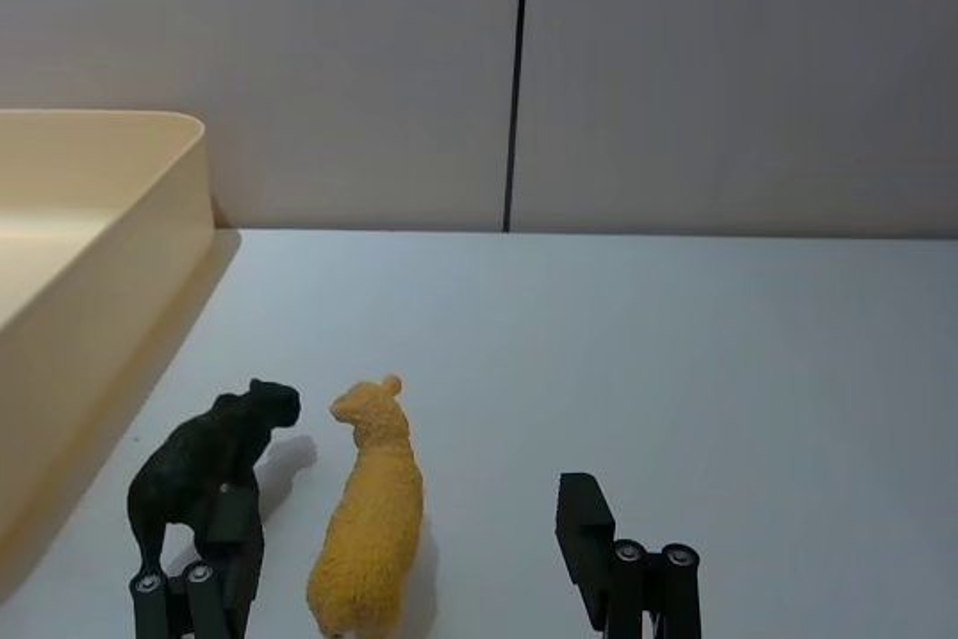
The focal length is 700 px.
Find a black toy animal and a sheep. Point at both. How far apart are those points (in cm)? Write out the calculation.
Black toy animal: pixel (213, 450), depth ≈ 24.3 cm
Sheep: pixel (364, 563), depth ≈ 19.5 cm
Gap in the image plane ≈ 6.0 cm
Depth gap = 24.3 - 19.5 = 4.8 cm
Total distance = √(gap in the image plane² + depth gap²) = √(6.0² + 4.8²) = 7.7 cm
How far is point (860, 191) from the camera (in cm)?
47.0
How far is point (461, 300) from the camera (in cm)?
41.9
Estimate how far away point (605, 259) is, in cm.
45.7
